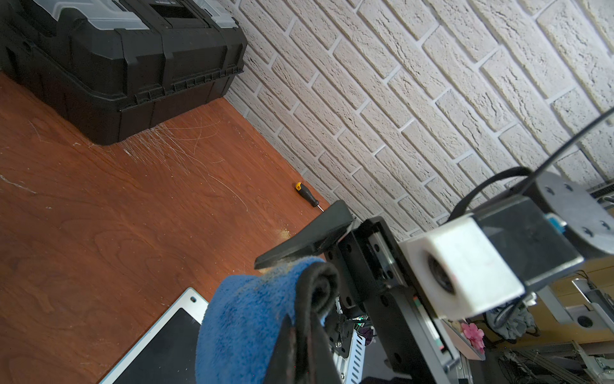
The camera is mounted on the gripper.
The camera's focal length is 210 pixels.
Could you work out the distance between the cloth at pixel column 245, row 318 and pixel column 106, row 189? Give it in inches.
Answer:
15.1 in.
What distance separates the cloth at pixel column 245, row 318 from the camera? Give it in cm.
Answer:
11.0 cm.
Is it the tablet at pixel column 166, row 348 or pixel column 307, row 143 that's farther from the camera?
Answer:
Pixel column 307, row 143.
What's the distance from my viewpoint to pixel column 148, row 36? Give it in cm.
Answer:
32.3 cm.
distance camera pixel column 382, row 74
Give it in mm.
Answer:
496 mm.
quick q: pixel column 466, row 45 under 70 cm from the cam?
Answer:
Yes.
